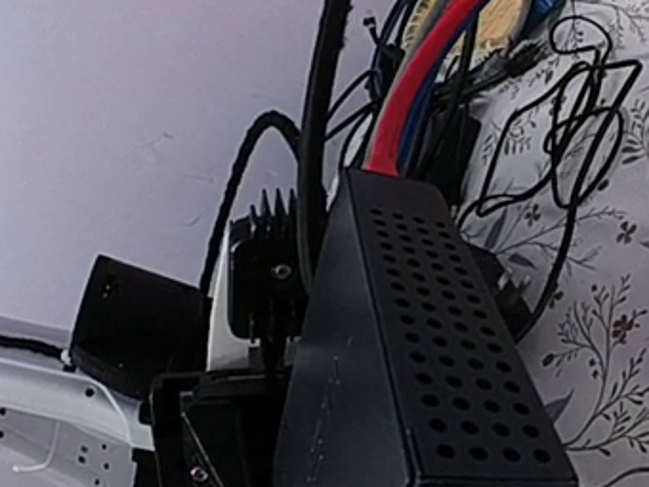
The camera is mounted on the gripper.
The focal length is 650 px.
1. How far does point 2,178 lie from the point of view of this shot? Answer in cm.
roughly 72.7 cm
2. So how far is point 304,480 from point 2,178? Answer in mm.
roughly 702 mm
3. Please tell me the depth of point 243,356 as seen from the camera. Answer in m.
roughly 0.251 m
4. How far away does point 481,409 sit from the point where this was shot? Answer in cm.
roughly 9.6 cm
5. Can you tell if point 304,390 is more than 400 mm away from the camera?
no
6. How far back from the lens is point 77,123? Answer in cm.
roughly 73.8 cm
